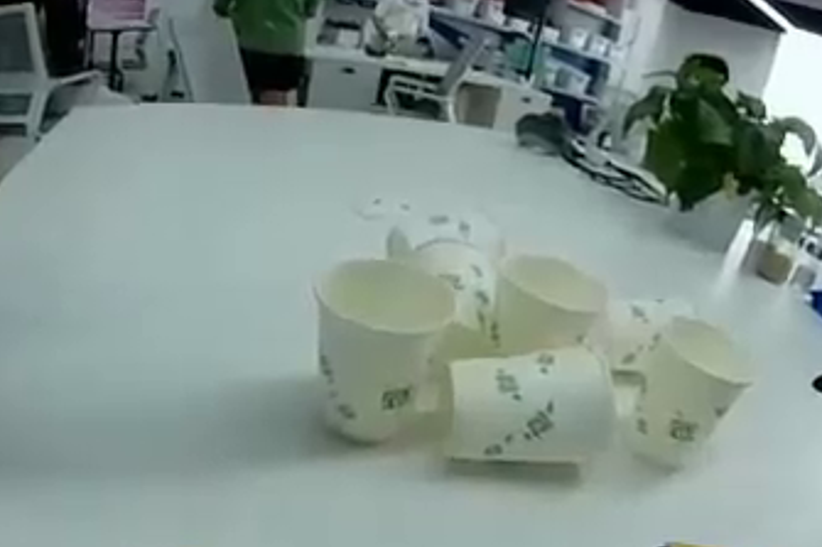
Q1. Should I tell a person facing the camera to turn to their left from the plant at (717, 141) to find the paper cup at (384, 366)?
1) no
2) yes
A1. 1) no

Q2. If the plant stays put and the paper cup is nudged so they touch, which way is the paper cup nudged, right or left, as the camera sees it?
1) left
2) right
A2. 2) right

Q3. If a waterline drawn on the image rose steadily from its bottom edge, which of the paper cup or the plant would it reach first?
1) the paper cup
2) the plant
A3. 1) the paper cup

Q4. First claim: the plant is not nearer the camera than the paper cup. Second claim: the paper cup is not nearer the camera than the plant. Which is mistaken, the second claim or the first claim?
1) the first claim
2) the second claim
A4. 2) the second claim

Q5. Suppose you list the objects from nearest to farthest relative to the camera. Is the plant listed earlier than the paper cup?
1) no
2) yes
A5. 1) no

